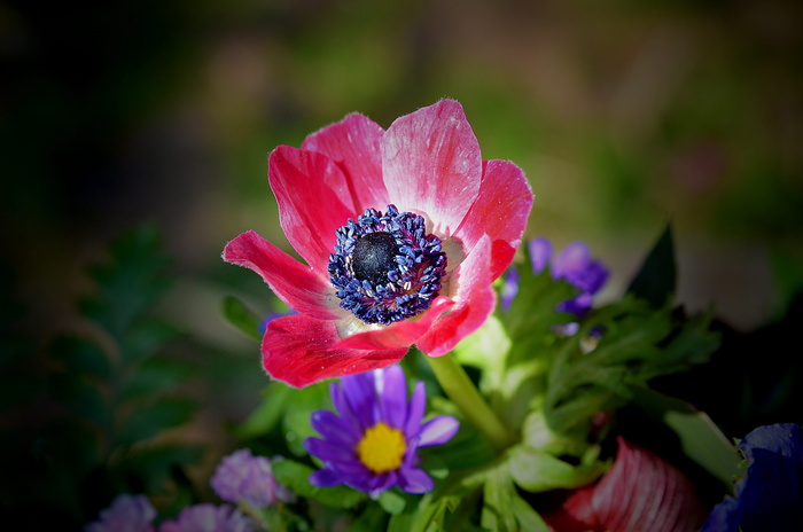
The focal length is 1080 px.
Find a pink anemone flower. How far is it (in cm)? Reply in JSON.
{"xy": [383, 242], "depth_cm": 24.3}
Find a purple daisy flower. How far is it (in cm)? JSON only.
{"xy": [375, 435], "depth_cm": 26.2}
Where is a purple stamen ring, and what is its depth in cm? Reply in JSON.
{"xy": [387, 266], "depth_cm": 24.3}
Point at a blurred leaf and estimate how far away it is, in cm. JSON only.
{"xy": [620, 359], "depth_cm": 26.2}
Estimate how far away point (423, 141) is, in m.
0.243
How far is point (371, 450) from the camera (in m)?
0.260
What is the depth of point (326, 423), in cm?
25.7
